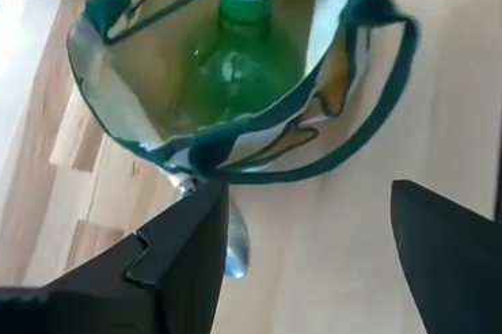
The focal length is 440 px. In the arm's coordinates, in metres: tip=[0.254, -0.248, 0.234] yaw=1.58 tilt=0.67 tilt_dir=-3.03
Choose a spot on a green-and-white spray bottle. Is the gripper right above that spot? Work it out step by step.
Green-and-white spray bottle: pixel (243, 67)
Where the gripper would land: (306, 247)
Offset right in the image ≈ -0.037 m
Offset up in the image ≈ 0.109 m
Image right, in the arm's axes = (cos(yaw), sin(yaw)) = (cos(1.58), sin(1.58)) = (-0.009, 1.000)
Image up, in the arm's axes = (-sin(yaw), cos(yaw)) = (-1.000, -0.009)
Move = offset right × image right + offset up × image up = -0.037 × (-0.009, 1.000) + 0.109 × (-1.000, -0.009) = (-0.109, -0.038) m
Target = tip + move = (0.254, -0.248) + (-0.109, -0.038) = (0.145, -0.286) m
Length of the move = √((-0.109)² + (-0.038)²) = 0.115 m
Lined up (within 0.02 m)? 0.115 ≥ 0.02, so no
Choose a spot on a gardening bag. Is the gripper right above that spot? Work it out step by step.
Gardening bag: pixel (331, 10)
Where the gripper would land: (306, 247)
Offset right in the image ≈ 0.017 m
Offset up in the image ≈ 0.113 m
Image right, in the arm's axes = (cos(yaw), sin(yaw)) = (cos(1.58), sin(1.58)) = (-0.009, 1.000)
Image up, in the arm's axes = (-sin(yaw), cos(yaw)) = (-1.000, -0.009)
Move = offset right × image right + offset up × image up = 0.017 × (-0.009, 1.000) + 0.113 × (-1.000, -0.009) = (-0.113, 0.016) m
Target = tip + move = (0.254, -0.248) + (-0.113, 0.016) = (0.141, -0.232) m
Length of the move = √((-0.113)² + 0.016²) = 0.114 m
Lined up (within 0.02 m)? 0.114 ≥ 0.02, so no
